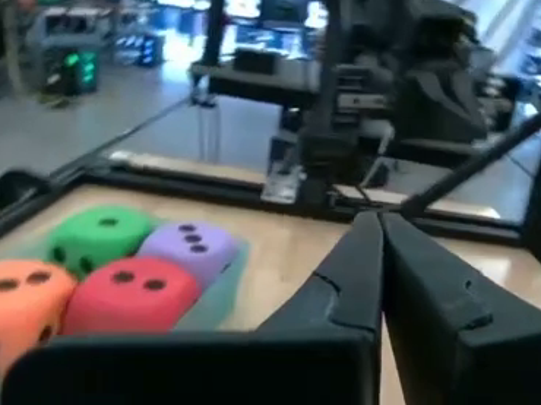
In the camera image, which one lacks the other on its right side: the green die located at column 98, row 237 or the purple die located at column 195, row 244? the purple die
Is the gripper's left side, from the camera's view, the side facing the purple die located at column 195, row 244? yes
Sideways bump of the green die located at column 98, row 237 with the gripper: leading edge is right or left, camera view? left
